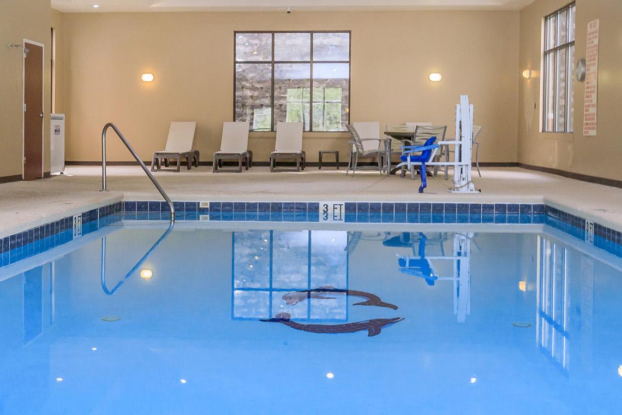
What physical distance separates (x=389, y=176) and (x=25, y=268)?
678 centimetres

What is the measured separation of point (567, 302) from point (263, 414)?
6.81 ft

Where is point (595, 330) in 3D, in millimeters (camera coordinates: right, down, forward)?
(1184, 508, 3404)

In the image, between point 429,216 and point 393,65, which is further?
point 393,65

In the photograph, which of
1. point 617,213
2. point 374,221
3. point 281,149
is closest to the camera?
point 617,213

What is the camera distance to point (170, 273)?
4.61 metres

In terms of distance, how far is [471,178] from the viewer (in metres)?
8.83

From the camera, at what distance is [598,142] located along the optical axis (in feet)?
30.4

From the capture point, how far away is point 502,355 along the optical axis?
3.00 m

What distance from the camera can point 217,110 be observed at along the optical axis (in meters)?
13.2

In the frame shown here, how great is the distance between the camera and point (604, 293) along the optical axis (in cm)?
413

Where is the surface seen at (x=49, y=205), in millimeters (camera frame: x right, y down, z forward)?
(-1938, -21, 6232)

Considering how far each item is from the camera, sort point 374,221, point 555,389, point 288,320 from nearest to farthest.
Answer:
point 555,389
point 288,320
point 374,221

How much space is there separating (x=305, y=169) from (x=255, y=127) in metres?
1.13

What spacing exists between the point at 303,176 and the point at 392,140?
184cm

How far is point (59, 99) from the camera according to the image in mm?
13155

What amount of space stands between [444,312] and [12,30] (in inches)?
271

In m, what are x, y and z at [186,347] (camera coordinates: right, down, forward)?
(-0.46, 0.52, 3.13)

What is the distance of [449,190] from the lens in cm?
831

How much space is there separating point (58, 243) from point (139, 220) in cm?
146

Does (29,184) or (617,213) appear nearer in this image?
(617,213)

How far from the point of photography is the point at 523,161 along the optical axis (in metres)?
12.7

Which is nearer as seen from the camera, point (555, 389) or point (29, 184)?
point (555, 389)
